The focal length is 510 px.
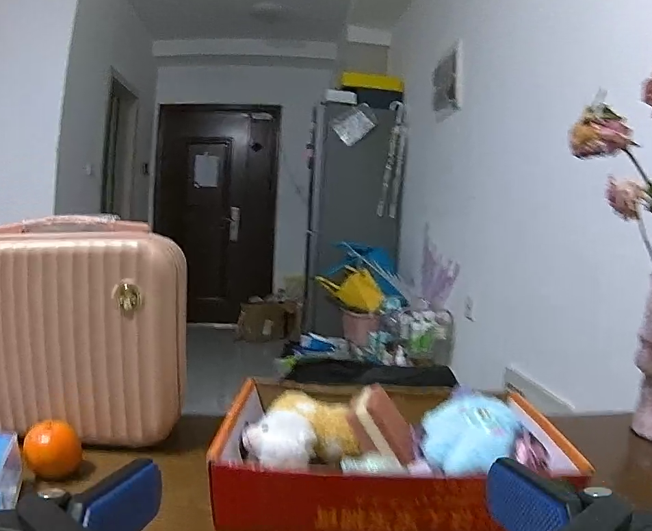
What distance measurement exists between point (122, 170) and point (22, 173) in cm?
148.2

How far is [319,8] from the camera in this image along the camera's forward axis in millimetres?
3646

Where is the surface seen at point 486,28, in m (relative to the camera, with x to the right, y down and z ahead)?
(0.645, -0.992, 1.880)

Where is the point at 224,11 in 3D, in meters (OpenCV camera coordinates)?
(-0.809, -2.076, 3.745)

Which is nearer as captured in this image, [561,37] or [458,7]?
[561,37]

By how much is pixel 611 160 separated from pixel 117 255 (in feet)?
3.696

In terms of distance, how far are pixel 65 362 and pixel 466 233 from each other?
5.942ft

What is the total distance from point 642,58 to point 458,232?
50.88 inches

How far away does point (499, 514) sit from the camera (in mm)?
122

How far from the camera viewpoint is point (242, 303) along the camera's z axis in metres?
4.898

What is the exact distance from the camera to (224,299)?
4.864 m

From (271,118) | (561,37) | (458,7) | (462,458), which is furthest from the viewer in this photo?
(271,118)

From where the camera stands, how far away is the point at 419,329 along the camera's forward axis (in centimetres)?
203.5

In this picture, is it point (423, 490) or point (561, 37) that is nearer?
point (423, 490)

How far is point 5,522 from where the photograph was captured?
7.7 centimetres

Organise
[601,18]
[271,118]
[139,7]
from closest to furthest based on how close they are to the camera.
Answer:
[601,18] < [139,7] < [271,118]

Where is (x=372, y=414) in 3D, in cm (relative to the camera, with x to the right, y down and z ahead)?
(4.3, 13.7, 46.0)

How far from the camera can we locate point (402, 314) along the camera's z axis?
7.127 feet

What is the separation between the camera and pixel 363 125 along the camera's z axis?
3.107 metres

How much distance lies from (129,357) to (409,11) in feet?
10.566

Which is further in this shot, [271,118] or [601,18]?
[271,118]

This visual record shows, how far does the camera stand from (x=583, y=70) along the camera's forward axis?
1.211m

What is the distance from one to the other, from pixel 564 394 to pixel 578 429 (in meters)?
0.685
